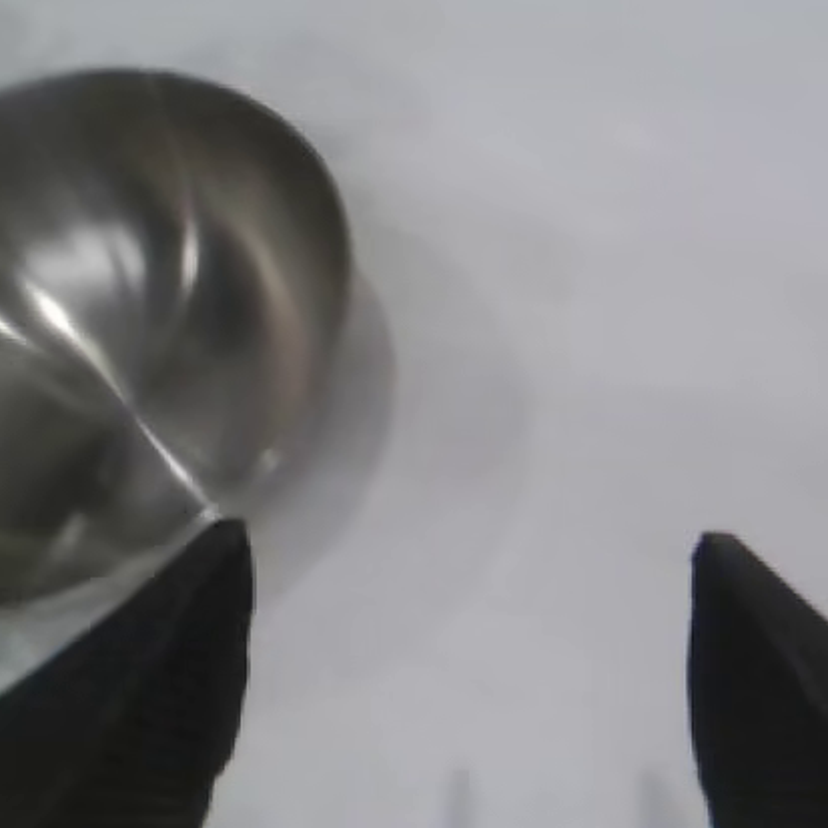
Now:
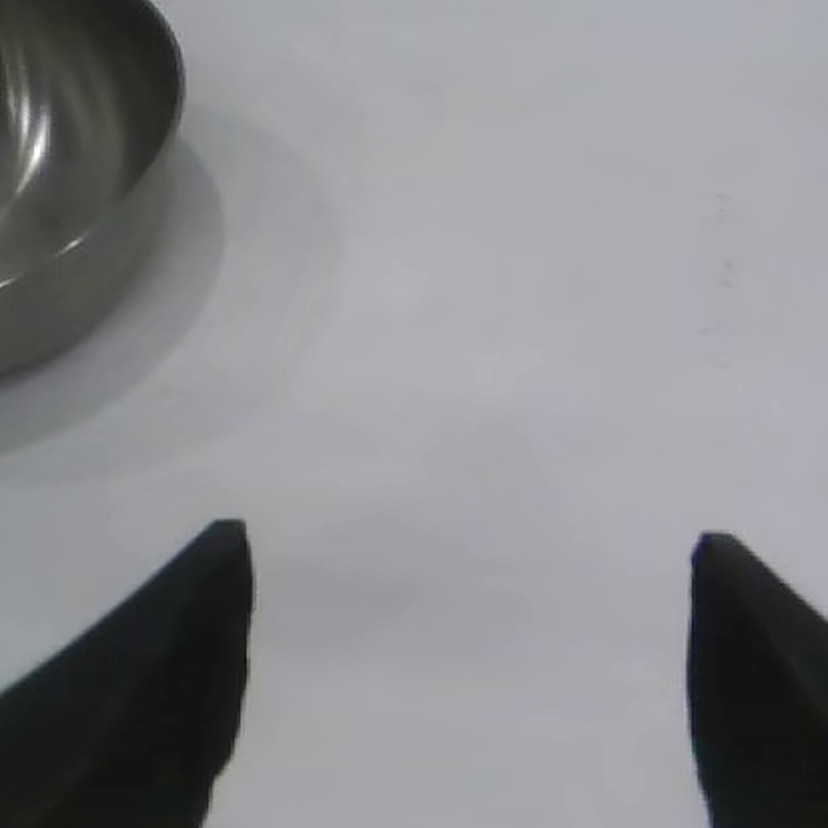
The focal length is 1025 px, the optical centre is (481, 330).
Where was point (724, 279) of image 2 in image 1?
out of view
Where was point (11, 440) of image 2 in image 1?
hidden
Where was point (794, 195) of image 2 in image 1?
out of view
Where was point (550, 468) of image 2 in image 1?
hidden
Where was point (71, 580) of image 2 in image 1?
out of view
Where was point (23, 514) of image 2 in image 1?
hidden
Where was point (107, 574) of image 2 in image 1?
out of view
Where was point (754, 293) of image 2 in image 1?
out of view
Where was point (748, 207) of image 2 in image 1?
out of view
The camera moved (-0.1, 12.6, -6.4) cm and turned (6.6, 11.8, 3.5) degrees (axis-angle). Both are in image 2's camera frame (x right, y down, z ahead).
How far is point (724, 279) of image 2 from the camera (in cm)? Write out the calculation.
Match in image 1: out of view, so can't triangulate
Estimated depth: about 44.9 cm
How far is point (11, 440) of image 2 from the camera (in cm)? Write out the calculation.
Match in image 1: hidden, so can't triangulate
Estimated depth: about 38.4 cm
